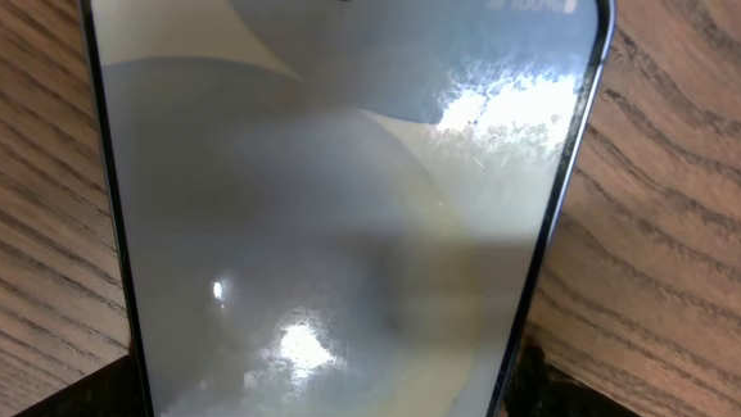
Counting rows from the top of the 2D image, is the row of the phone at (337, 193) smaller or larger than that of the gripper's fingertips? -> smaller
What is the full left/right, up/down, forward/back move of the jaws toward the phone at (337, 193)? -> 0.001 meters right, 0.046 meters up and 0.001 meters back
